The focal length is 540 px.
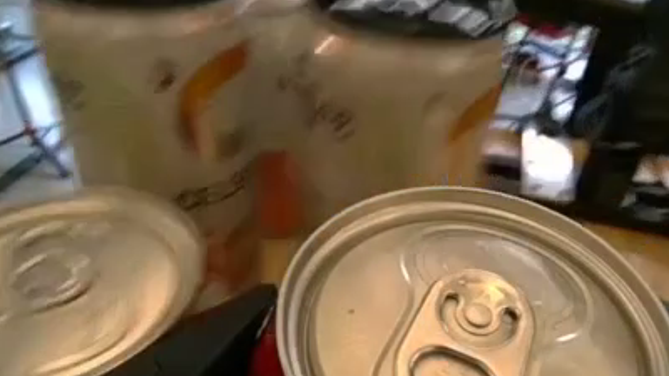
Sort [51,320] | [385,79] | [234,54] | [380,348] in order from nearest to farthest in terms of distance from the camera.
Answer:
[380,348], [51,320], [385,79], [234,54]

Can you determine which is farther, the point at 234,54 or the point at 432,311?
the point at 234,54

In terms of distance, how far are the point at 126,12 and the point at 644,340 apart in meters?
0.127

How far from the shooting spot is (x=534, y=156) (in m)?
0.628

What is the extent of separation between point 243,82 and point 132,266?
6.6 cm

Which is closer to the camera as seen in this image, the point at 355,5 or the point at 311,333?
the point at 311,333

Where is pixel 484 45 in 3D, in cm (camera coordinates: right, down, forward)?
(3.5, -3.3, 12.7)

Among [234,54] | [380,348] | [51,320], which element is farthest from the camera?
[234,54]

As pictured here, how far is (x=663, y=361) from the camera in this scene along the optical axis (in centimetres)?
6.9

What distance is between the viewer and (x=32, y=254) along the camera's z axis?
10.9cm

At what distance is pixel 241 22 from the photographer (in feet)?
0.482

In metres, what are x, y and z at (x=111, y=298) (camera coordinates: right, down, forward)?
(-0.041, 0.021, 0.103)

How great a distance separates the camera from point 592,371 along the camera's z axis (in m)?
0.069

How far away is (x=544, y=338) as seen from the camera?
7.3 centimetres

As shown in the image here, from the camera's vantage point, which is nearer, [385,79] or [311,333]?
[311,333]

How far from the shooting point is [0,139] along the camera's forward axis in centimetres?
218.7

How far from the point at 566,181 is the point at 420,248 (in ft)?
1.851

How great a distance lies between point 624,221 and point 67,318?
0.573m

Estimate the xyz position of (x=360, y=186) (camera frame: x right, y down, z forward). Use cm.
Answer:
(0.7, 0.0, 14.5)

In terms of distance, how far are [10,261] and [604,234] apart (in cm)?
55.6

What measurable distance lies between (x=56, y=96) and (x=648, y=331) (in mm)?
149

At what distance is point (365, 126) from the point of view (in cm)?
13.4

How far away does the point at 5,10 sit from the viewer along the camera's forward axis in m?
2.983
